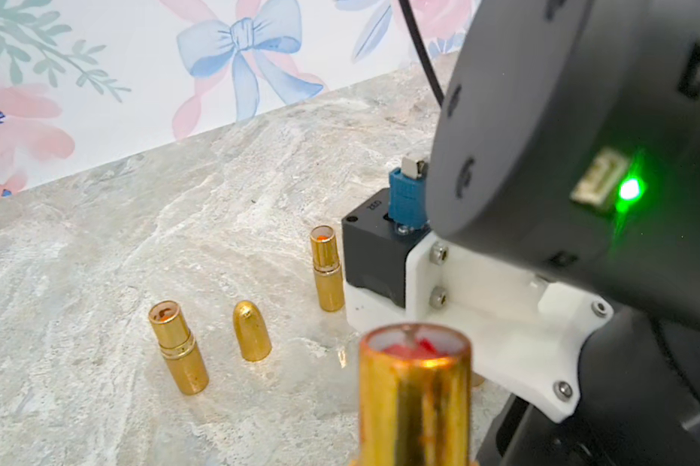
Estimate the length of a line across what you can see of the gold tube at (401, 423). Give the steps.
Real size ≈ 1.6 cm
Edges: (360, 423), (469, 425)
Apparent size = √((469 - 360)² + (425 - 423)²) = 109 px
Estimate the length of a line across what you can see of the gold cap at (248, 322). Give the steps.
Real size ≈ 4.0 cm
Edges: (242, 301), (259, 360)
Apparent size = √((259 - 242)² + (360 - 301)²) = 61 px
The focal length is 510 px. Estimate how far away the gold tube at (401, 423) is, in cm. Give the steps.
Depth = focal length · real size / apparent size = 510 · 1.6 / 109 = 7.5 cm
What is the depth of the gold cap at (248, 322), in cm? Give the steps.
Depth = focal length · real size / apparent size = 510 · 4.0 / 61 = 33.4 cm
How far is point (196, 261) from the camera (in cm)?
39.8
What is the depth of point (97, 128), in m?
0.508
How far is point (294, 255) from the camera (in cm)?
40.4
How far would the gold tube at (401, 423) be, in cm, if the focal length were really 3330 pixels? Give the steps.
Depth = focal length · real size / apparent size = 3330 · 1.6 / 109 = 48.9 cm
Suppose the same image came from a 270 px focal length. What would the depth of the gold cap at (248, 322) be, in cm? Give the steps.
Depth = focal length · real size / apparent size = 270 · 4.0 / 61 = 17.7 cm
